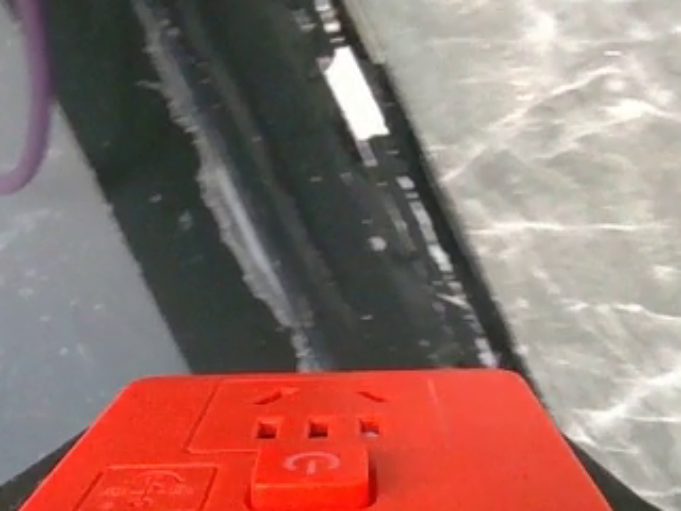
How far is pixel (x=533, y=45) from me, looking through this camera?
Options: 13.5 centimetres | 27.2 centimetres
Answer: 27.2 centimetres
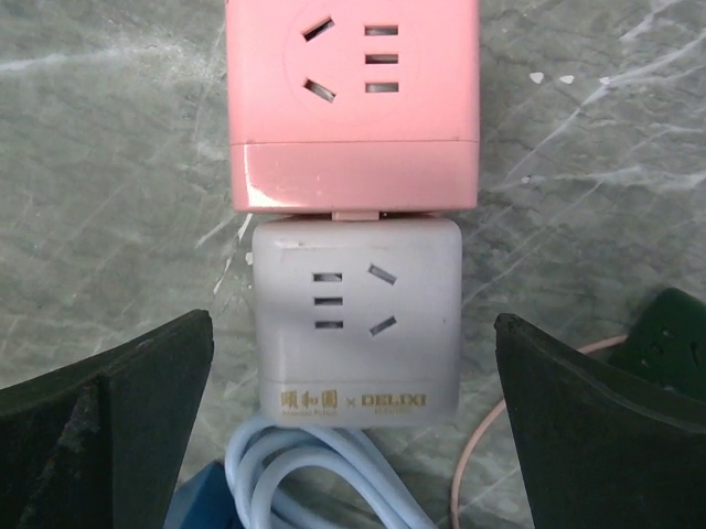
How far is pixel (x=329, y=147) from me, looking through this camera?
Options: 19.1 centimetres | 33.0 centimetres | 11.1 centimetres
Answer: 11.1 centimetres
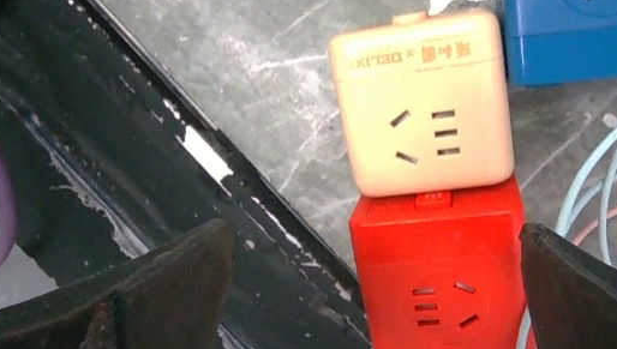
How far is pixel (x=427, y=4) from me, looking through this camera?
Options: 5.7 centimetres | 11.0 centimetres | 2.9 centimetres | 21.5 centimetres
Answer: 21.5 centimetres
